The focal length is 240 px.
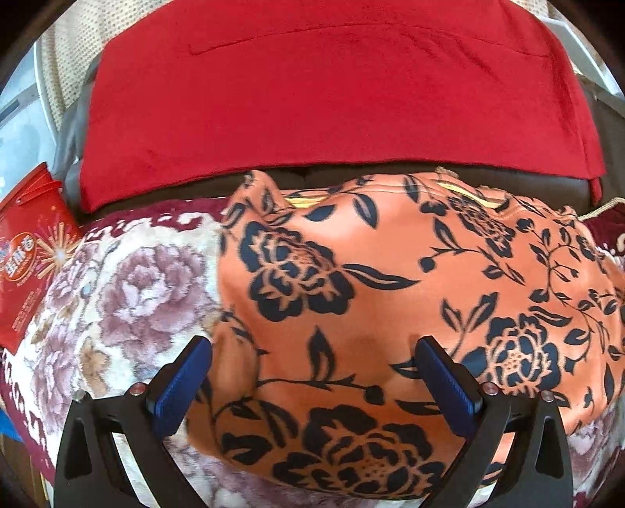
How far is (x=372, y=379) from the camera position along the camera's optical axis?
0.12 m

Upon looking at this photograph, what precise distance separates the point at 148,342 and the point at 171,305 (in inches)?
1.78

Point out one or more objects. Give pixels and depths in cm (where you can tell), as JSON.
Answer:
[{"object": "red throw", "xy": [332, 97], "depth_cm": 29.9}, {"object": "plush floral blanket", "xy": [136, 281], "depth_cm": 22.2}, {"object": "orange garment", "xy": [390, 273], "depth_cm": 16.8}, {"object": "red printed box", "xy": [27, 254]}]

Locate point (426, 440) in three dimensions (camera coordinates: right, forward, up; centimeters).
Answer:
(5.7, 8.8, -8.5)

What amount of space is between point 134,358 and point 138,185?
35.4 cm

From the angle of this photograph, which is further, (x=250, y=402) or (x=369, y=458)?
(x=250, y=402)

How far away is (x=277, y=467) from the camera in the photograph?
0.09 metres

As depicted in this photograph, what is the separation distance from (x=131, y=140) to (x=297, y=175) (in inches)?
14.39

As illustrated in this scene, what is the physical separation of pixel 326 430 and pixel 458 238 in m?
0.17

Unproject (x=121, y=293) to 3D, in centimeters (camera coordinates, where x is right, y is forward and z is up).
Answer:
(-22.0, 21.2, -2.7)

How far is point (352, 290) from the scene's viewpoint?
0.16 meters

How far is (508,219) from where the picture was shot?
202mm

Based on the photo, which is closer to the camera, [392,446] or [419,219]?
[392,446]

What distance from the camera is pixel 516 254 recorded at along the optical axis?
16.2 centimetres

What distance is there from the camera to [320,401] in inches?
4.52

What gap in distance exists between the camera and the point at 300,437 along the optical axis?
3.90 inches

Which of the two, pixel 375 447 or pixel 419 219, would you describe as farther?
pixel 419 219

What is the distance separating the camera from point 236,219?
0.605 ft
